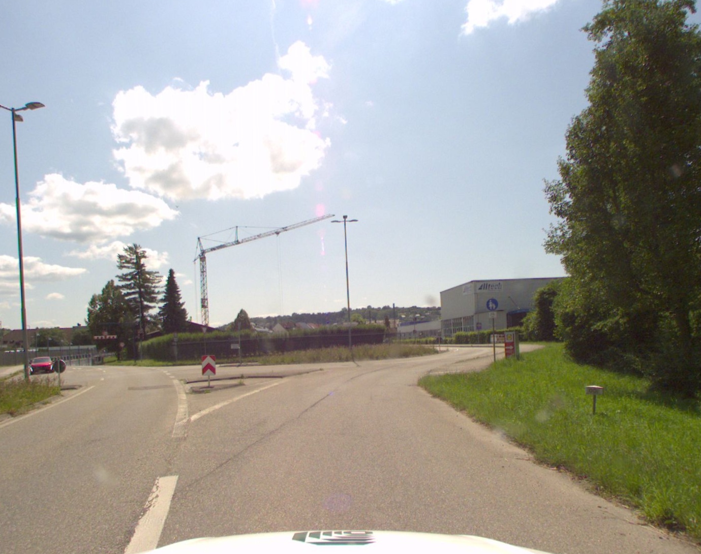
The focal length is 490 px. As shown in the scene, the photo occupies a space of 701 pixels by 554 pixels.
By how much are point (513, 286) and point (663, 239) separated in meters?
63.8

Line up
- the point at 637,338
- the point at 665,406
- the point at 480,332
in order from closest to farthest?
1. the point at 665,406
2. the point at 637,338
3. the point at 480,332

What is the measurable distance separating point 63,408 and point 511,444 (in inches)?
489

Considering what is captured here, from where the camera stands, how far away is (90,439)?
8153mm

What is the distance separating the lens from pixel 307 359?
112 ft

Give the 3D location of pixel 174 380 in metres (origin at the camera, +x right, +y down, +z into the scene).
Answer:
(-8.98, 5.19, 24.05)

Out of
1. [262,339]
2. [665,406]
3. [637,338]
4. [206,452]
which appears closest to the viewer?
[206,452]

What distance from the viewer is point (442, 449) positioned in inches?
275

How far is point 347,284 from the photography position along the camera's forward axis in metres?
37.1

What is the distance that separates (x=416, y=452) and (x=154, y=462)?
3573 millimetres

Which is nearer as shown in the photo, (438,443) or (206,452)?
(206,452)

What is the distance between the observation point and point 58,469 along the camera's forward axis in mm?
5965

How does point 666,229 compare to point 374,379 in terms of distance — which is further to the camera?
point 374,379

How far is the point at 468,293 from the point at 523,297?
7896 millimetres

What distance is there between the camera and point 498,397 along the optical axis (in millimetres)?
11743

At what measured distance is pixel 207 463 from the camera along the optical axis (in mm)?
6156

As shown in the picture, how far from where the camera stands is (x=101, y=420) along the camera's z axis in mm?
10550

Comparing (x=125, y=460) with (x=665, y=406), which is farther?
(x=665, y=406)

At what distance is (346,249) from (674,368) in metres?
26.1

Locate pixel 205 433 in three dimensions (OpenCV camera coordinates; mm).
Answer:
(-2597, 2752, 8381)

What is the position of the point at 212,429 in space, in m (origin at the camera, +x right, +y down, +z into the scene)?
(-2.59, 2.81, 8.82)

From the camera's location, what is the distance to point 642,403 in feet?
33.7

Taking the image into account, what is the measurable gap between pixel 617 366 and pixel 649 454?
18.5 meters
